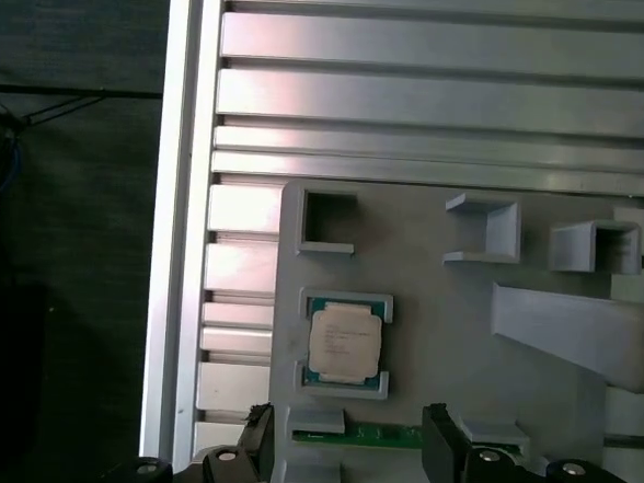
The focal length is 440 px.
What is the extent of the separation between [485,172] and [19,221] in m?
1.25

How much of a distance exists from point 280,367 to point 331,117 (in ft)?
0.55

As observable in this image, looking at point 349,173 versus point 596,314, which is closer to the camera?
point 596,314

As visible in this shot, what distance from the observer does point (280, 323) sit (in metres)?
0.28

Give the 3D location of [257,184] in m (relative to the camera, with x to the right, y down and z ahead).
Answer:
(-0.043, -0.039, 0.296)

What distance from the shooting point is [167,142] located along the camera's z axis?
29.6 centimetres

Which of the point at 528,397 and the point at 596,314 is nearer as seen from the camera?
the point at 596,314

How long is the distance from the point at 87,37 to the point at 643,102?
1.31 metres

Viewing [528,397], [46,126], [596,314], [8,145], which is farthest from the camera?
[46,126]

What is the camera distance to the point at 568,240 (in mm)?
263

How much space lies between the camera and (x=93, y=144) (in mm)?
1149

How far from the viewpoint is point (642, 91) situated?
0.29m

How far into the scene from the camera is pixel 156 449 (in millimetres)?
286

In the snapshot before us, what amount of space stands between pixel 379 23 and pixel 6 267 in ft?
3.95

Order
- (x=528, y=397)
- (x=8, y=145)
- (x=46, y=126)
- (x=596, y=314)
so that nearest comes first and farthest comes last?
(x=596, y=314)
(x=528, y=397)
(x=8, y=145)
(x=46, y=126)

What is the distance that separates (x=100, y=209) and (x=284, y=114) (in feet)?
3.31

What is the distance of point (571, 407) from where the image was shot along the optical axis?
0.28 m

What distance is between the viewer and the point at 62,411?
1107 millimetres

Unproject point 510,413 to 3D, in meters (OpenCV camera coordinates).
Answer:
(0.122, 0.111, 0.278)

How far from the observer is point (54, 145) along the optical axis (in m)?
1.15

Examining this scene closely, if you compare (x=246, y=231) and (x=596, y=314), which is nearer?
(x=596, y=314)

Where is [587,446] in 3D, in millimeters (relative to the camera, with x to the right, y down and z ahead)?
(172, 132, 276)

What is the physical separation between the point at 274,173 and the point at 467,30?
0.535 ft
